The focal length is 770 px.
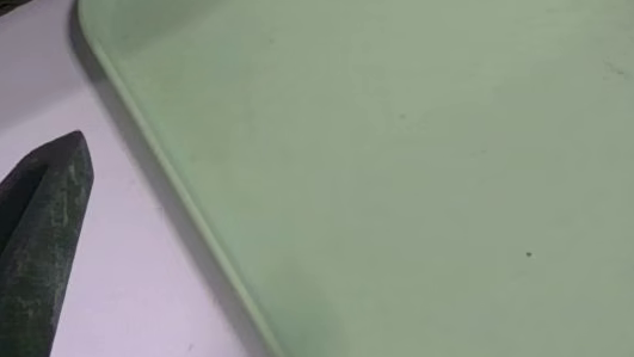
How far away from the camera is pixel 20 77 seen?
0.291 meters

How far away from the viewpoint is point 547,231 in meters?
0.257

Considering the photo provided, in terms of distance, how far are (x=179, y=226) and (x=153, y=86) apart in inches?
2.18

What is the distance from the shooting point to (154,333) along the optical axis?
24.9 centimetres

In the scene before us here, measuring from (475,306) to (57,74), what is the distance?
0.175 m

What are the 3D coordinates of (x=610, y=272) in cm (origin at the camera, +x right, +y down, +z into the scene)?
(9.5, 3.1, 25.0)

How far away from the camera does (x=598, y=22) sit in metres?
0.290

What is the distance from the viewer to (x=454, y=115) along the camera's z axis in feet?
0.904

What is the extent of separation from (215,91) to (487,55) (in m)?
0.101

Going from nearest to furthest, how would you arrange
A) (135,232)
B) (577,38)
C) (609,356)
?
(609,356), (135,232), (577,38)

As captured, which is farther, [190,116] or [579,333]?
[190,116]

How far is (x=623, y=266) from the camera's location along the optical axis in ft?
0.822

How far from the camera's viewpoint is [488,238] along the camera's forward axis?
10.09 inches

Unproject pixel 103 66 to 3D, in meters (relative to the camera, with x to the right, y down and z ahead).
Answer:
(-0.077, -0.041, 0.278)

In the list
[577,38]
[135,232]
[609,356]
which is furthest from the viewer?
[577,38]

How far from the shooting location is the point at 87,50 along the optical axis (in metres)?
0.296

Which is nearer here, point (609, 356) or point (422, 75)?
point (609, 356)

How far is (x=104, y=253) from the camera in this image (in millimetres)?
261

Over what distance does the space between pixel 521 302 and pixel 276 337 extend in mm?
79

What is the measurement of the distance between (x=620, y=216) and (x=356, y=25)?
0.117 m

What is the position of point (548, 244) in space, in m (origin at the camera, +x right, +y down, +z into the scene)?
(0.077, 0.022, 0.255)

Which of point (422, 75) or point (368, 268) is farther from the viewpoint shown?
point (422, 75)

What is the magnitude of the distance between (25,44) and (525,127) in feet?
0.627
